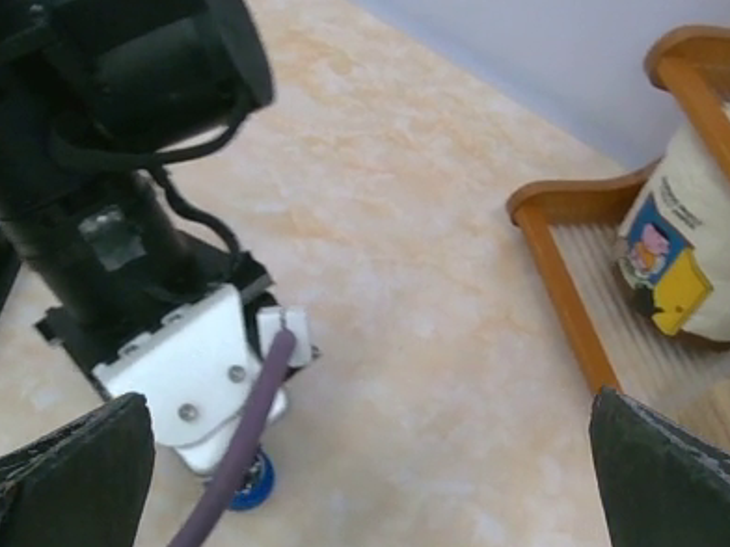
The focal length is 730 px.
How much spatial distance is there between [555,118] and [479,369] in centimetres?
28.0

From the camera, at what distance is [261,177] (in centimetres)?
56.3

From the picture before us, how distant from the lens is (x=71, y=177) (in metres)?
0.265

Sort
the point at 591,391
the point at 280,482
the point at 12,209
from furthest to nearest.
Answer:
the point at 591,391 > the point at 280,482 > the point at 12,209

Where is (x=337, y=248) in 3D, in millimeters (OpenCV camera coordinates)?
(-19, -18, 531)

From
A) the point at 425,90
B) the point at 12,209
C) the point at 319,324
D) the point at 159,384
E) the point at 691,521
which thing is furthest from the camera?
the point at 425,90

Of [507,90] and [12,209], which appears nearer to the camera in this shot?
[12,209]

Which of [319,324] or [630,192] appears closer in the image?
[319,324]

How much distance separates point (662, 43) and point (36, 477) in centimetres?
43.3

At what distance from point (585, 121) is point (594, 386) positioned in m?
0.291

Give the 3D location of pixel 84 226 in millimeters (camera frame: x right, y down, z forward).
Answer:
(-103, -17, 273)

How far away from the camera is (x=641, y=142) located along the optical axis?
0.625 metres

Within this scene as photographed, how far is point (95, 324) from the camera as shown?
0.298 meters

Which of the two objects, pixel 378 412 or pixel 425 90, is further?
pixel 425 90

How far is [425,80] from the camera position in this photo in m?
0.662

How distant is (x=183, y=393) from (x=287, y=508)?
19.9 cm

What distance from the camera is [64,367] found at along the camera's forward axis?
447 millimetres

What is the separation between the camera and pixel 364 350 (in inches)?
18.95

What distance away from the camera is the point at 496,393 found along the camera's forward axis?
0.475 m

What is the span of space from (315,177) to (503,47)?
22.9 cm

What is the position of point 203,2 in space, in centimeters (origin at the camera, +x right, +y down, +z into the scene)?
(-5.0, -8.5, 23.6)

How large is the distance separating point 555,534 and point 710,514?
1.168 feet

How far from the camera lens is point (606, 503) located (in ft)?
0.450
